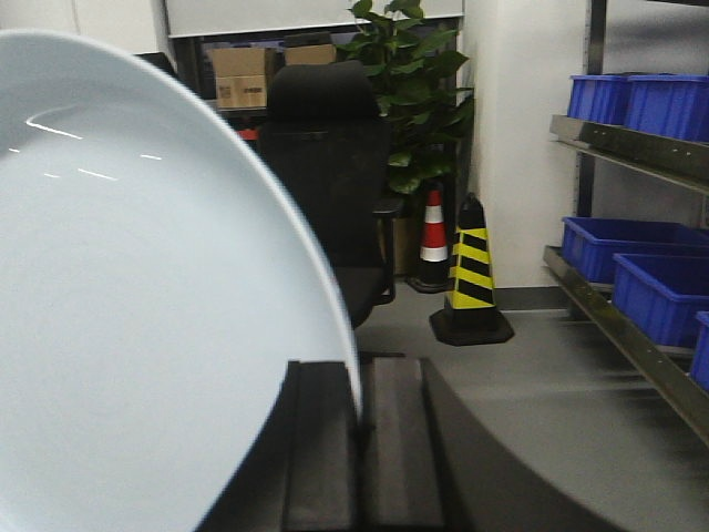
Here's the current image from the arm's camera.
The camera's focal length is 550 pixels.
Prompt: Please report the distance between the lens and the white plate located at (x=143, y=320). [millimeters] Return JSON.
Response: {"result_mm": 159}

